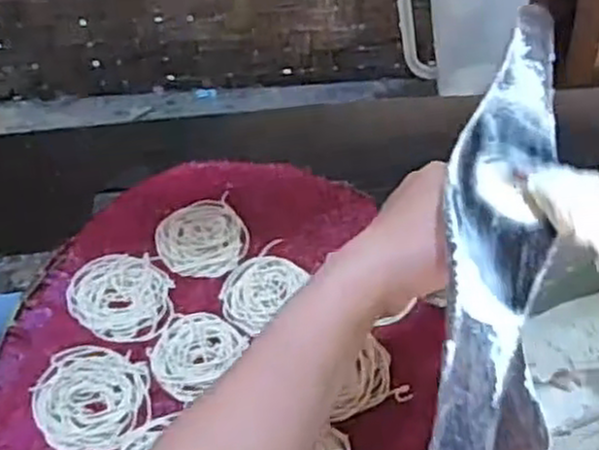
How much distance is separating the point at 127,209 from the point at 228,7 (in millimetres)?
327

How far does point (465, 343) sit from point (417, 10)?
0.608 m

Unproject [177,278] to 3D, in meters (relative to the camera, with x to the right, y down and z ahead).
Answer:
(-0.094, 0.042, 0.620)

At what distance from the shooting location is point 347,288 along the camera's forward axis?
1.234 feet

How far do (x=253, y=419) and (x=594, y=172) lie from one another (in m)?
0.203

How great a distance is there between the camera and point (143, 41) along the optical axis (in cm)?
90.8

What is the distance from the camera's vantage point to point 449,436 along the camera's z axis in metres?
0.276

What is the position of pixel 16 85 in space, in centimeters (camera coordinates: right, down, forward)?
(-34.0, -17.2, 97.0)

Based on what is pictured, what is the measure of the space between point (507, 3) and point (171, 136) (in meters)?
0.420

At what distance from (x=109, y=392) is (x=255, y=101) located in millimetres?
497

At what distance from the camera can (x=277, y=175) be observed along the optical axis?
2.179 feet

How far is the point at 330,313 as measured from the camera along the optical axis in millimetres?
376

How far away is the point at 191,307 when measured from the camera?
23.56 inches

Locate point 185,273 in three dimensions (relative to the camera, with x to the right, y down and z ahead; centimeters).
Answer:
(-8.8, 3.8, 62.1)

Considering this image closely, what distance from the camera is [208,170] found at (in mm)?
674

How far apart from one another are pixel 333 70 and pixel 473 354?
0.695m

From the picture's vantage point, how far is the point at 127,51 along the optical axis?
0.926 m

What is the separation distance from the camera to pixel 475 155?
1.199 feet
